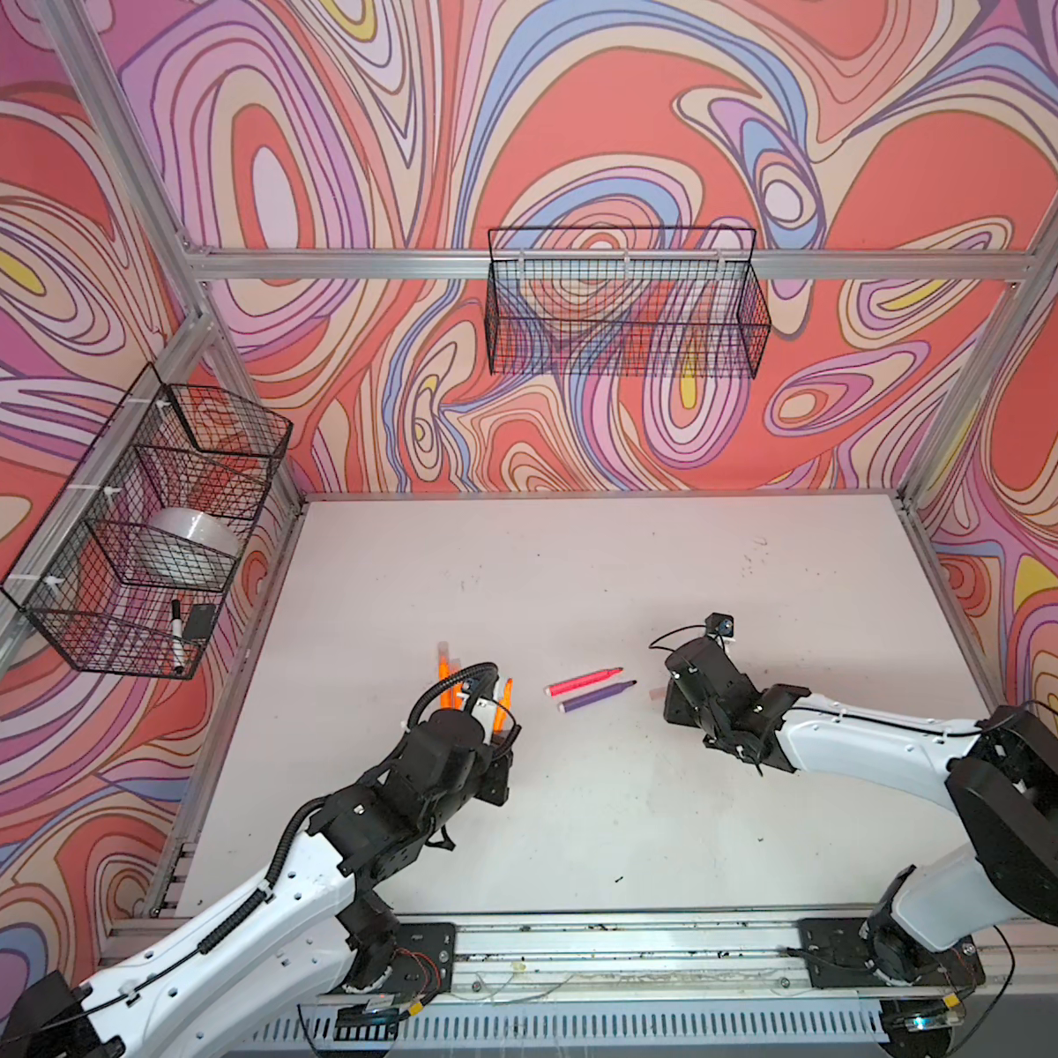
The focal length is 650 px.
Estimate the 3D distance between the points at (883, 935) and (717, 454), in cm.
81.0
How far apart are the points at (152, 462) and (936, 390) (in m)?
1.196
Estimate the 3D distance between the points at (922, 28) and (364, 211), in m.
0.724
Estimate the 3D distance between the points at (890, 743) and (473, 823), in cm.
54.4
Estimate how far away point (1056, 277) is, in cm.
92.2
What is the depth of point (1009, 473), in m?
1.035
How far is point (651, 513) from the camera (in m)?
1.284
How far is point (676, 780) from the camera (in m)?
0.889
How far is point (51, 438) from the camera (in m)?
0.692
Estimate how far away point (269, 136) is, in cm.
81.1
